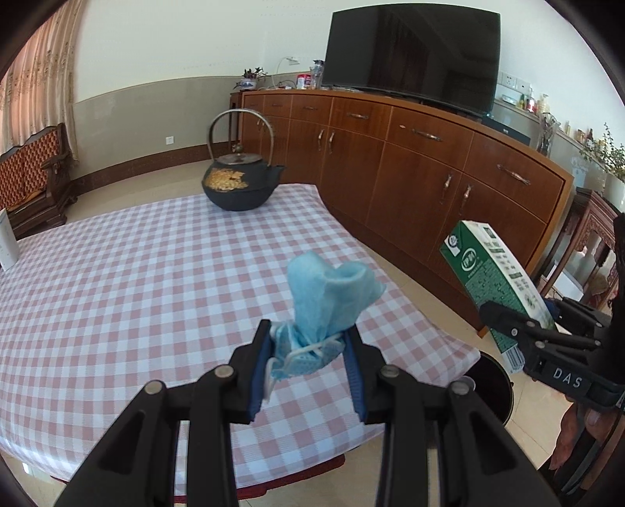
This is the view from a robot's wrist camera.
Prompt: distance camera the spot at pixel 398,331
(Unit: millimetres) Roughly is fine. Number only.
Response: 248

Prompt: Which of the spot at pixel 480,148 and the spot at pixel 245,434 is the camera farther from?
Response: spot at pixel 480,148

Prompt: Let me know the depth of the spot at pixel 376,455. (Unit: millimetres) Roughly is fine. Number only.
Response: 462

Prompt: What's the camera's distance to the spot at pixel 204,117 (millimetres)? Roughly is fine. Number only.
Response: 1993

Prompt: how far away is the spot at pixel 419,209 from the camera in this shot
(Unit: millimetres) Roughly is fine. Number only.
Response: 908

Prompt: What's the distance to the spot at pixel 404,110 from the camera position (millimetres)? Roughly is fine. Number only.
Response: 778

